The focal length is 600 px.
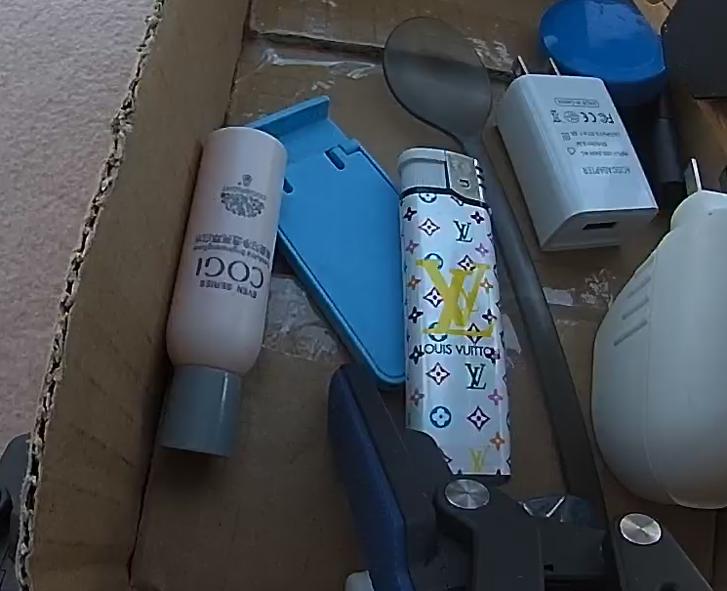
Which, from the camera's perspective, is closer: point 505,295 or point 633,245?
point 505,295

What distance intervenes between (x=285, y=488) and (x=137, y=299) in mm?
53

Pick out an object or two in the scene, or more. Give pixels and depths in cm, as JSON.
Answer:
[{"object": "patterned lighter", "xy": [454, 311], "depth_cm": 12.9}, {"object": "open cardboard box", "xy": [123, 162], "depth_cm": 8.3}, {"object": "pink bottle", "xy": [223, 281], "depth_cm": 11.5}, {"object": "grey spoon", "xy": [435, 75], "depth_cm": 18.1}, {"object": "white adapter", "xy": [570, 154], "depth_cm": 15.4}, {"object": "blue stand", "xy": [343, 242], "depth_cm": 14.4}]

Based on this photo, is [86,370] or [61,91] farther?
[61,91]

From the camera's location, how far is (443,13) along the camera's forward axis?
0.20 m

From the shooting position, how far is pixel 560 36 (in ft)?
0.60

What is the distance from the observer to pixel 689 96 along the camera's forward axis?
0.603 ft

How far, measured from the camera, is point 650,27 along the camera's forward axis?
7.12 inches

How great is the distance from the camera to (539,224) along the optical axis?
16.0 cm

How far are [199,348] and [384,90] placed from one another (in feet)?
0.34

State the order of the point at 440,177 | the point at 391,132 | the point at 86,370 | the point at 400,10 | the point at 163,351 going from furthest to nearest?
the point at 400,10
the point at 391,132
the point at 440,177
the point at 163,351
the point at 86,370

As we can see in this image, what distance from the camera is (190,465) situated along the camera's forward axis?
0.12 m

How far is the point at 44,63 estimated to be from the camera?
0.527 ft

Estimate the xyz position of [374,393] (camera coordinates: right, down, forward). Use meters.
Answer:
(0.002, 0.019, 0.114)

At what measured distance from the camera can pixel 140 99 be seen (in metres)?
0.09

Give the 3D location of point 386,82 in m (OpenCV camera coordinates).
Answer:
(0.009, -0.064, 0.177)

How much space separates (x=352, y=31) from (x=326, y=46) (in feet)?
0.04

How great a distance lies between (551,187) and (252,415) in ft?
0.31
